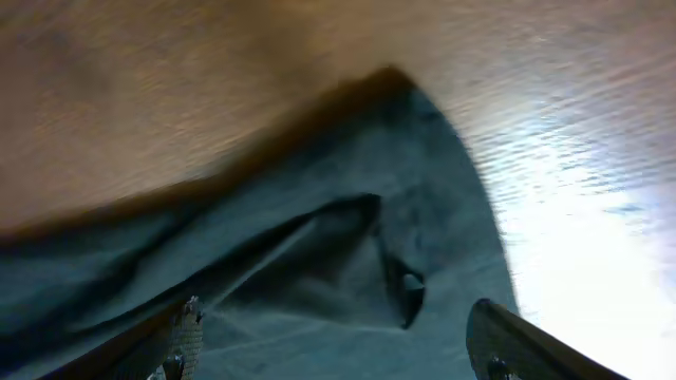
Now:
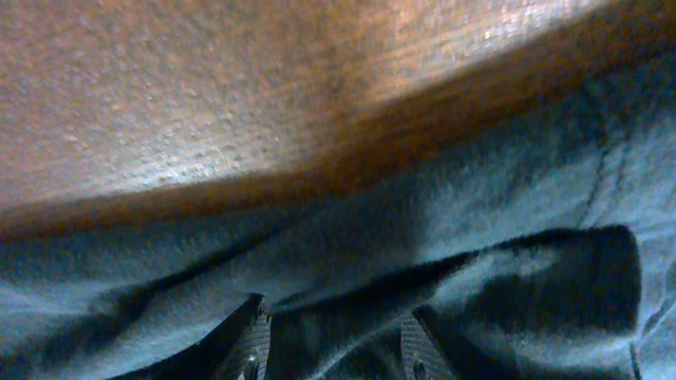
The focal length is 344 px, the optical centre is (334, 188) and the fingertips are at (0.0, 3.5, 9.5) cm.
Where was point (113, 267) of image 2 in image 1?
[113, 242]
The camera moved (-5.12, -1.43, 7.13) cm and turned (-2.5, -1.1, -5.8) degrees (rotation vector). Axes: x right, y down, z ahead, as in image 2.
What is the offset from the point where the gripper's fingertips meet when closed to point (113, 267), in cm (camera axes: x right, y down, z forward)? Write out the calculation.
In image 1: (113, 242)
Lens distortion: small
With the camera's turn undone = (113, 242) rotated by (2.5, 1.1, 5.8) degrees = (120, 204)
Disparity in y = 204 - 267 = -63 px
Pixels from centre = 204 - 188 = 16 px
Depth = (focal length × move down - pixels from centre × move ahead) / disparity = (344 × (-1.43) - 16 × 7.13) / (-63) = (-491.92 - 114.08) / (-63) = -606 / (-63) = 9.6 cm
Right of the camera = (x - centre x) × depth / focal length = (113 - 334) × 9.6 / 344 = -6.2 cm
Down from the camera = (y - centre y) × depth / focal length = (267 - 188) × 9.6 / 344 = 2.2 cm
Offset = (right, down, depth) - fingertips = (-6.2, 2.2, 9.6) - (0.0, 3.5, 9.5) = (-6.2, -1.3, 0.1) cm
Would closing now pinch that exact spot? no
